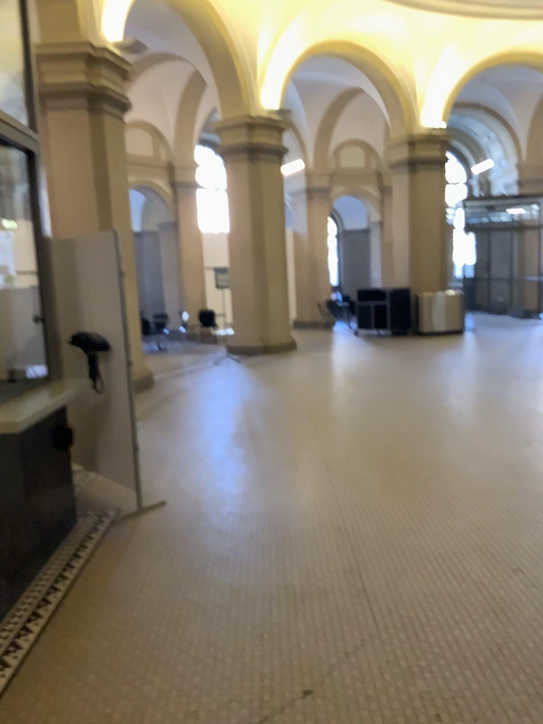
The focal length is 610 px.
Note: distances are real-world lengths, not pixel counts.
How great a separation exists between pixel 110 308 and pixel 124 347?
31 cm

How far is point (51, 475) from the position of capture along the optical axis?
3.69 metres

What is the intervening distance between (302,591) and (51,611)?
4.00ft

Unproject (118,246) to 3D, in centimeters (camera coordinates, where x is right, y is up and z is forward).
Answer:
(-103, 73, 412)

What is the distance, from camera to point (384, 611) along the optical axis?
9.11 feet

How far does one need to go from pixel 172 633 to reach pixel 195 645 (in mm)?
140

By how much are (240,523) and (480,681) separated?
6.01 ft

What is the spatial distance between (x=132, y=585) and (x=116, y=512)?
1.06 m

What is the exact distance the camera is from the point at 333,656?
2.48 m

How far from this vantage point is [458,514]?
12.4 feet

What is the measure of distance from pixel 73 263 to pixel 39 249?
0.86 ft

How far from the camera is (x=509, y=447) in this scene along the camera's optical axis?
197 inches

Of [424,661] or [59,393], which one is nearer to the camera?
[424,661]

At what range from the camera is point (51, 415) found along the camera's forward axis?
147 inches

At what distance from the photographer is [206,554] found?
3426mm

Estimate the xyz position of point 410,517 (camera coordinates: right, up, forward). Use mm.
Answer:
(866, -1014, 3771)

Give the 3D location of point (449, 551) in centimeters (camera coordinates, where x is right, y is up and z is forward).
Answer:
(98, -108, 332)

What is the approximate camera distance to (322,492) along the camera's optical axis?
4273 mm

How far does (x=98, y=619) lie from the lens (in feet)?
9.30
